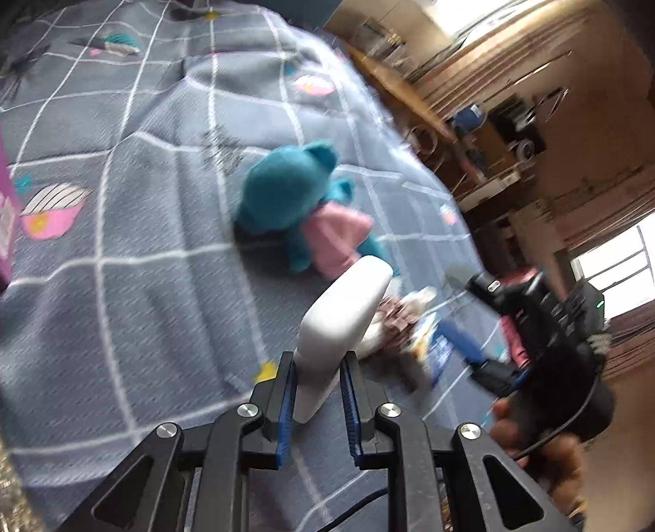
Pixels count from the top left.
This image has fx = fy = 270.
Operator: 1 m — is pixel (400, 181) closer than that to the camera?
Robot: Yes.
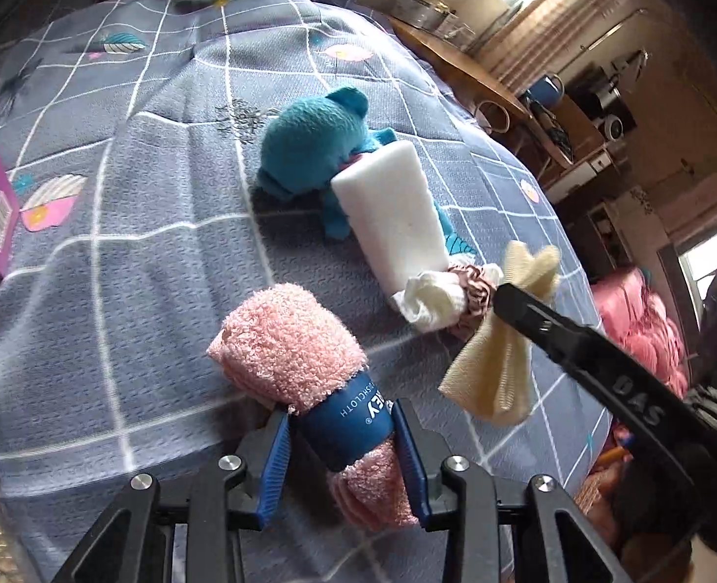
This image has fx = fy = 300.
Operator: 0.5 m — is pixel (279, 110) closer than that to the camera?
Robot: Yes.
